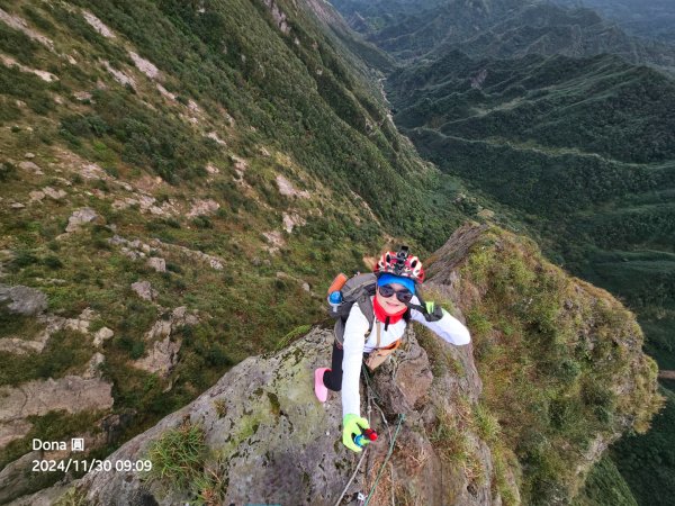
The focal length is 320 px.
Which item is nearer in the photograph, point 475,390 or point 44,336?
point 475,390

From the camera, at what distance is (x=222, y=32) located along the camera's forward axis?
2431 inches

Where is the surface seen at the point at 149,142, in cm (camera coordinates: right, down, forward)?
(-1860, -1094, 3178)

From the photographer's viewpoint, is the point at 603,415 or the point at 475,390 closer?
the point at 475,390

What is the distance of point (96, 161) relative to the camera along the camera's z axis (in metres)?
25.5

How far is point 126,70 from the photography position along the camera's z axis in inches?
1454

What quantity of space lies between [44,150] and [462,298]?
28.0 meters

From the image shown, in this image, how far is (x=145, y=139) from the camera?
31234mm

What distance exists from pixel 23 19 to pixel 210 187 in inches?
803

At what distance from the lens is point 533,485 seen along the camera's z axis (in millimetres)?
13031

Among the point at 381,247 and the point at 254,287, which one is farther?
the point at 381,247

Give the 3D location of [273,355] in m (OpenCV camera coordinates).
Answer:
(-1.51, 2.45, 7.67)

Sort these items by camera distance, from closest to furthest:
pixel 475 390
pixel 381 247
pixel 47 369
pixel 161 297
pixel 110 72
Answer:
pixel 475 390 → pixel 47 369 → pixel 161 297 → pixel 110 72 → pixel 381 247

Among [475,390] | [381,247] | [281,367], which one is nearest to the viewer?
[281,367]

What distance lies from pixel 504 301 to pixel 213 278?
1939 cm

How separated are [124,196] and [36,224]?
7936mm

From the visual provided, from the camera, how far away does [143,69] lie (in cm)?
4022

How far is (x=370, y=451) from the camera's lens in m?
5.87

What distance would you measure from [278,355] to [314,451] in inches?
89.5

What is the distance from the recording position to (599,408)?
48.6 feet

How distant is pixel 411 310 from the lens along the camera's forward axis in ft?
18.2

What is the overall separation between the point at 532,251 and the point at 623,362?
665 centimetres

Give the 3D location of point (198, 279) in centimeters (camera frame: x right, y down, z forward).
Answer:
(-987, 188, 2286)
